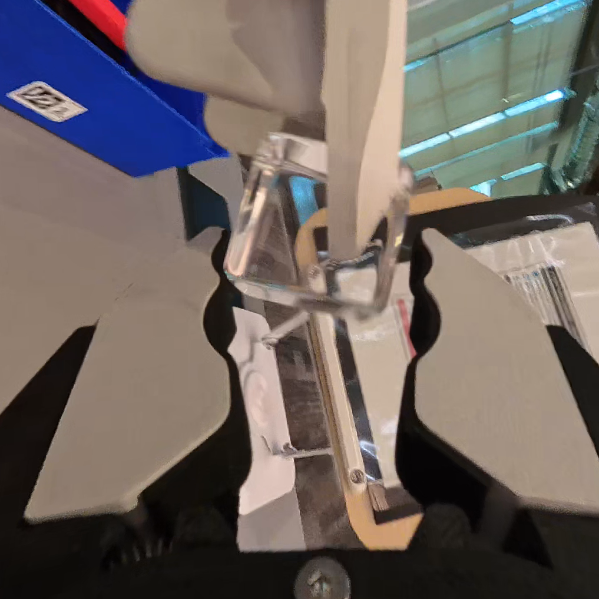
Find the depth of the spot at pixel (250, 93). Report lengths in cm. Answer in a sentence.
Looking through the camera, the spot at pixel (250, 93) is about 9.7 cm away.
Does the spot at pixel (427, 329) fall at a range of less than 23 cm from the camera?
Yep.
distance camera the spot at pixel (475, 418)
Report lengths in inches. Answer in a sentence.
The distance between the lens and the spot at pixel (475, 418) is 2.9 in.
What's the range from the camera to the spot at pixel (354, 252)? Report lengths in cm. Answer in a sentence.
The depth of the spot at pixel (354, 252) is 10.2 cm.
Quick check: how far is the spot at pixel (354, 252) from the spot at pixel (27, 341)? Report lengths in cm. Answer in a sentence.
A string stretched from the spot at pixel (354, 252) to the spot at pixel (27, 341) would measure 29.6 cm.
